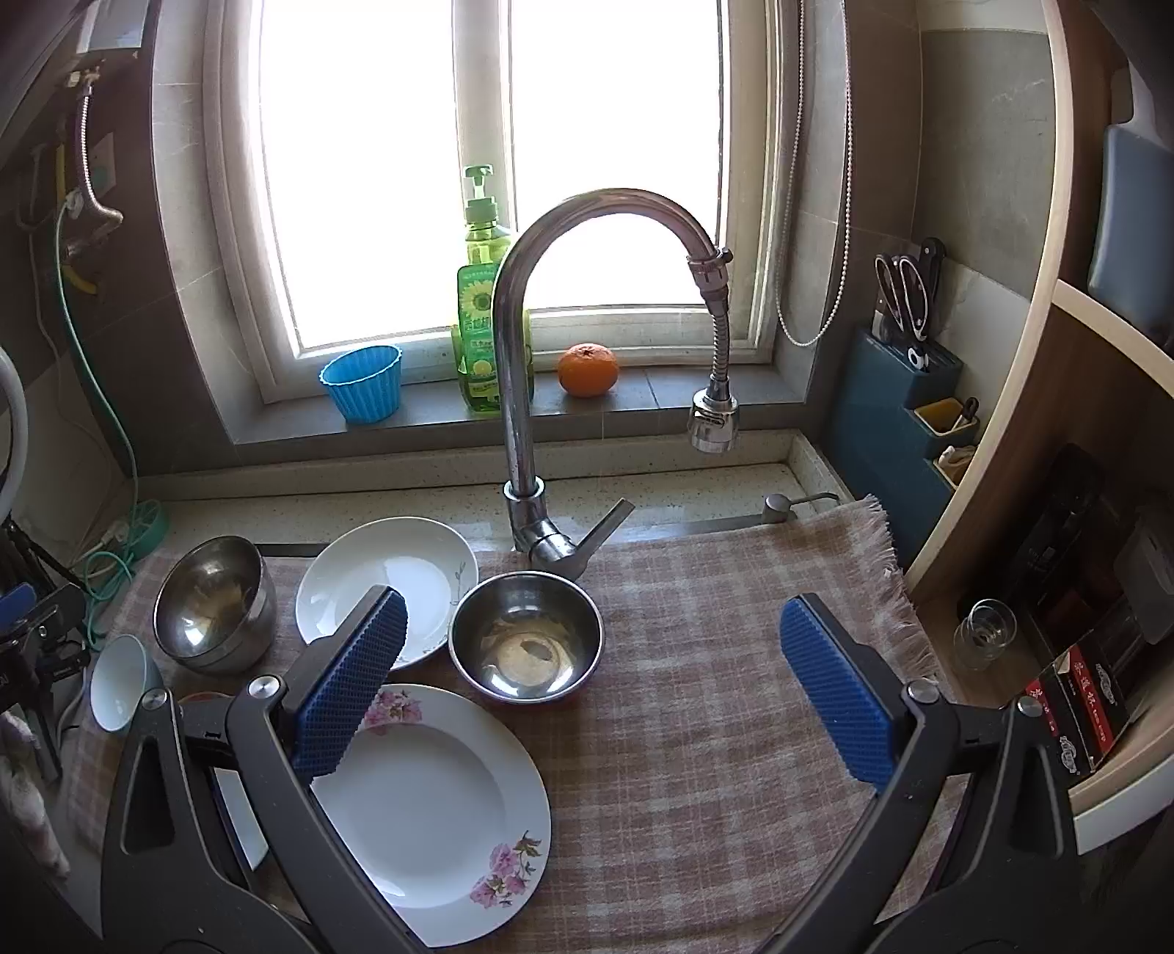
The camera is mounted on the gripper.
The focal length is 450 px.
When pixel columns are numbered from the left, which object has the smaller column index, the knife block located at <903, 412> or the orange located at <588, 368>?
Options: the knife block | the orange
the orange
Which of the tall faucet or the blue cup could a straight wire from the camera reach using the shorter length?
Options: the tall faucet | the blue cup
the tall faucet
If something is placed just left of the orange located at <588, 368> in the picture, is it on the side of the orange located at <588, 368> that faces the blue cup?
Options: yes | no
yes
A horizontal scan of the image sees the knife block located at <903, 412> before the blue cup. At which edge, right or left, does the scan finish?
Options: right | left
left
